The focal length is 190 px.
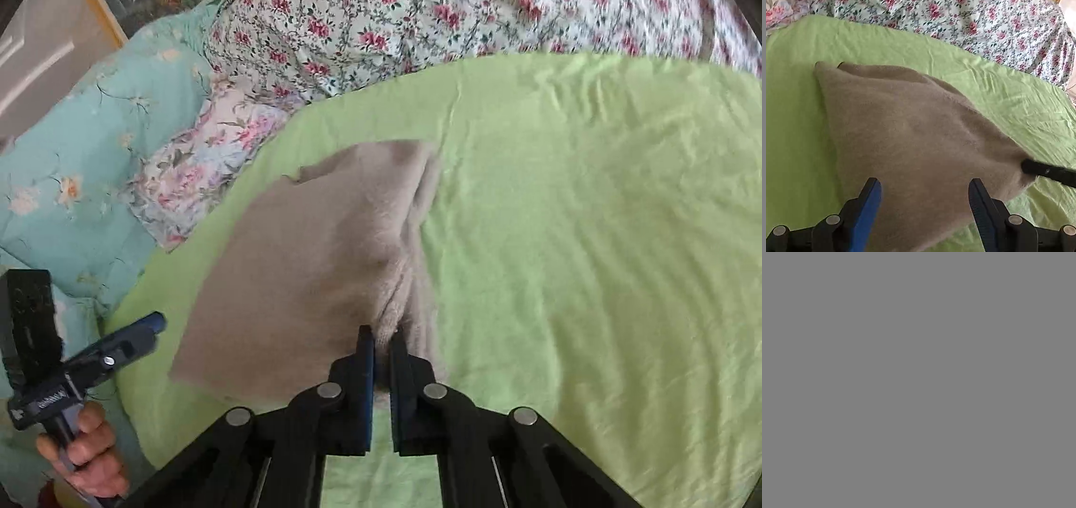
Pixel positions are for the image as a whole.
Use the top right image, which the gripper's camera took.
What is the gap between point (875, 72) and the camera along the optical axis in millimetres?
328

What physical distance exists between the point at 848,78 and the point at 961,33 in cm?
48.9

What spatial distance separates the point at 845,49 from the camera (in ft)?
1.31

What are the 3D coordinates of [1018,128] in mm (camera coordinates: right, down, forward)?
(247, 6, 452)

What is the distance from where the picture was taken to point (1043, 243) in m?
0.06

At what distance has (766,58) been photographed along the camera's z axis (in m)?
0.29

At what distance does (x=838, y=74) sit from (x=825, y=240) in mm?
270

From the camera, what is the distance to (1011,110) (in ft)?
1.68

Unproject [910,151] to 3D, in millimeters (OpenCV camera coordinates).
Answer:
(-11, 27, 203)

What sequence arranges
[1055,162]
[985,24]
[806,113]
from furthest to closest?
[985,24] → [1055,162] → [806,113]

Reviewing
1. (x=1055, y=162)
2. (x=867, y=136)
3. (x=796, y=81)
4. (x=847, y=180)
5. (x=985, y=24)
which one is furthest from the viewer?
(x=985, y=24)

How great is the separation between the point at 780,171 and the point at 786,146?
1.48 inches

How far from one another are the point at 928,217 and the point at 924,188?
2.9cm

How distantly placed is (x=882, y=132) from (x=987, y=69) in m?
0.54

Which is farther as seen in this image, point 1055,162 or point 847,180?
point 1055,162

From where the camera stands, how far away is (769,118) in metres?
0.22

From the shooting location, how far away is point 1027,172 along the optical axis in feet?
0.72

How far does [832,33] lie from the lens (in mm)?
416

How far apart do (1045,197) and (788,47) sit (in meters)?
0.61

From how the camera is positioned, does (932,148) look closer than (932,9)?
Yes

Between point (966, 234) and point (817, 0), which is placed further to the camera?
point (817, 0)

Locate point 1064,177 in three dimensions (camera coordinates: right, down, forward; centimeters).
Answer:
(16.1, 5.7, 17.1)

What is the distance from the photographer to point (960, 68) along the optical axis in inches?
21.52
